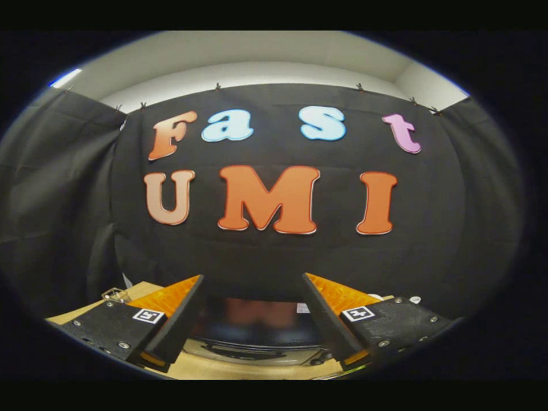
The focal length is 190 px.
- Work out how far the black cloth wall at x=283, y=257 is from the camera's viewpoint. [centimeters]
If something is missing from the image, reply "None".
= 69.8
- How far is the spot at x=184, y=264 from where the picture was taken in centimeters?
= 76.1
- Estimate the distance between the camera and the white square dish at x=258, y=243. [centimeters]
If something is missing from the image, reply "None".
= None
